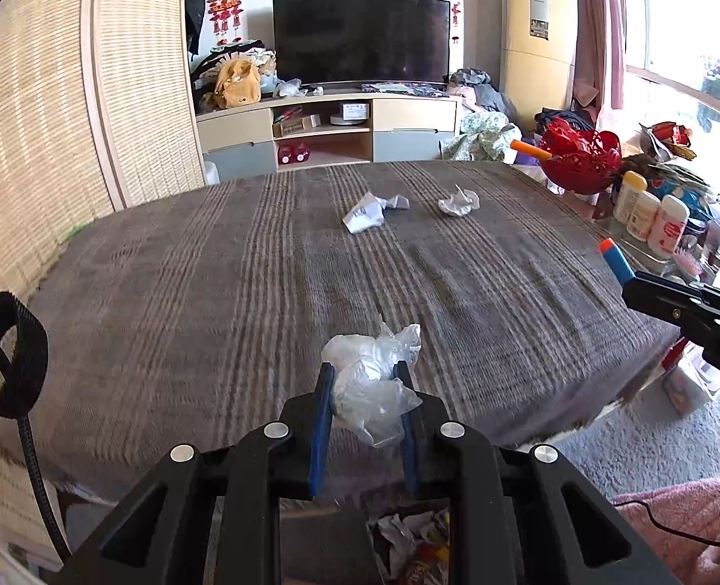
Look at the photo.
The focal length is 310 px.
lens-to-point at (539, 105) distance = 140 cm
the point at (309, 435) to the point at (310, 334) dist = 18 cm
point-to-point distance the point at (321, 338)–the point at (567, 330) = 22 cm
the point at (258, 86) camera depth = 127 cm
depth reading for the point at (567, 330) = 24 cm
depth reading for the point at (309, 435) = 7 cm
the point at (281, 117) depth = 137 cm
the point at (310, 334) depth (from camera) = 25 cm
